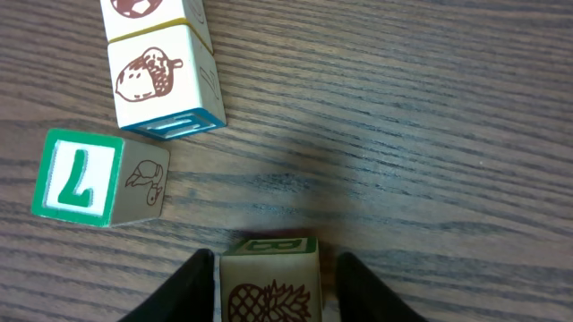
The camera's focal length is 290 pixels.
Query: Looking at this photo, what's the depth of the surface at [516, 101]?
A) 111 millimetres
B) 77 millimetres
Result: A)
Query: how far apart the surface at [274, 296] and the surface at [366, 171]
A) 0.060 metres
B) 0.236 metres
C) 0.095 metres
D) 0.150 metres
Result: A)
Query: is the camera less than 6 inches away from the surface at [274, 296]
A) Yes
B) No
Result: A)
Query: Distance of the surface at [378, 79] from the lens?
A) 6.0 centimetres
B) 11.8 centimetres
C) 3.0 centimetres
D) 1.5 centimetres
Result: B)
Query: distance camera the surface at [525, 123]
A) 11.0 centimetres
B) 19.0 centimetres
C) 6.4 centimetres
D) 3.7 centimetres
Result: A)
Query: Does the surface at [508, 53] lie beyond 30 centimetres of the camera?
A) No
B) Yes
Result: A)
